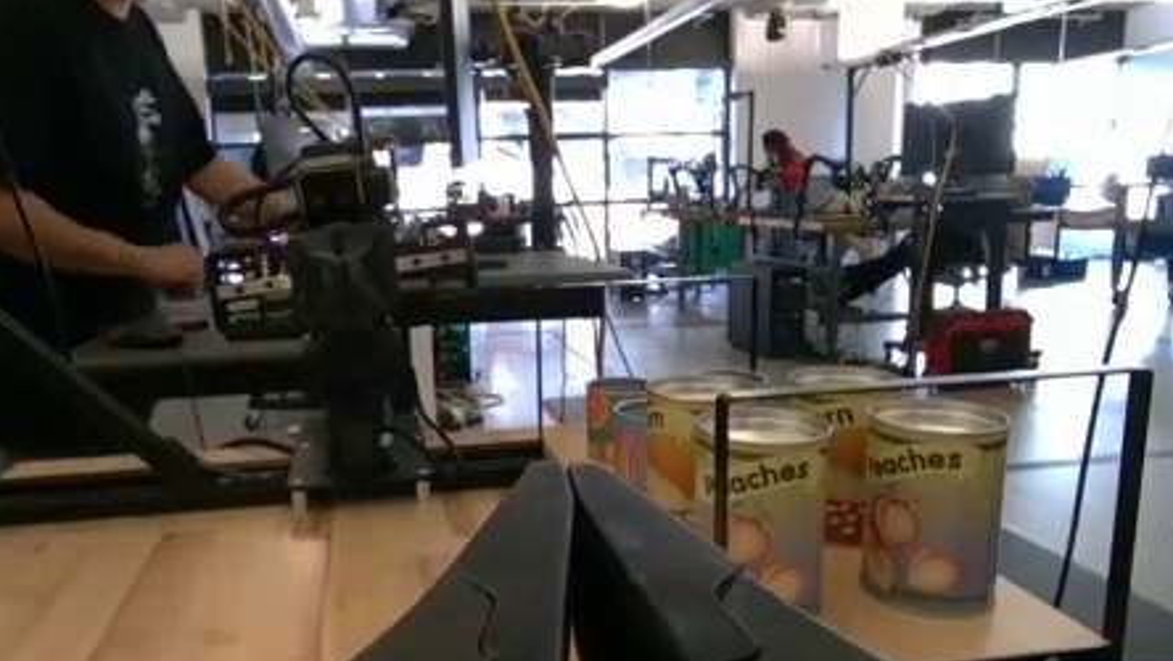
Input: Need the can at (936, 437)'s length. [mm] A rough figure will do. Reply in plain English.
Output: The estimate for the length of the can at (936, 437) is 109 mm.
